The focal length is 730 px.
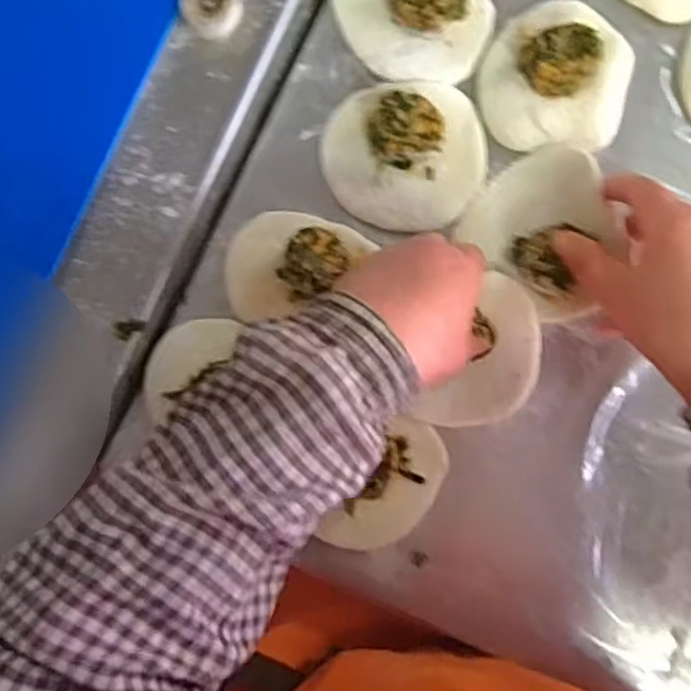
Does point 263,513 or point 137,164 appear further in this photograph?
point 137,164

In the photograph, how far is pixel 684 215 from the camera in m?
0.363

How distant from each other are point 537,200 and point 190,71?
0.697 feet

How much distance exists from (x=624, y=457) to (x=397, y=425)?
0.139 metres

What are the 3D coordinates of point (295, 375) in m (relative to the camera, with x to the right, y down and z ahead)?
(-0.020, 0.012, 0.289)

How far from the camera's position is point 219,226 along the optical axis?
44.4 cm

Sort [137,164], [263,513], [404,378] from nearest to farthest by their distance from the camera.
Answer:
[263,513], [404,378], [137,164]

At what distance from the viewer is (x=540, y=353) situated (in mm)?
440

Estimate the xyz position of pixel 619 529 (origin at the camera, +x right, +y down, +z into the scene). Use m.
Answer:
(0.165, 0.110, 0.438)

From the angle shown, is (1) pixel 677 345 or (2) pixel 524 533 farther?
(2) pixel 524 533

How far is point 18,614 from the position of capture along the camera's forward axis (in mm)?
263

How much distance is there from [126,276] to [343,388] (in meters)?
0.180

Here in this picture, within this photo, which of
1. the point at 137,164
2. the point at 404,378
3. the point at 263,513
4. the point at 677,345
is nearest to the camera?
the point at 263,513

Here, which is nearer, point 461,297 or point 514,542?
point 461,297

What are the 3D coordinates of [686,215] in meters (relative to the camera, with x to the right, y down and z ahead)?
(0.173, -0.066, 0.363)

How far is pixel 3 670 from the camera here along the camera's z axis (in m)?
0.255

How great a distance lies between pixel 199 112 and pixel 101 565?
249mm

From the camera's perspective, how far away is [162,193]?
40.8 centimetres

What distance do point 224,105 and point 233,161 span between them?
3.6 cm

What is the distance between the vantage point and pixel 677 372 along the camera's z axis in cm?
34.2

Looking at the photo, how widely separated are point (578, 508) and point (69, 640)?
291 millimetres

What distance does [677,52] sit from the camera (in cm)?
43.5

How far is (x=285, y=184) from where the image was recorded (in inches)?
17.58
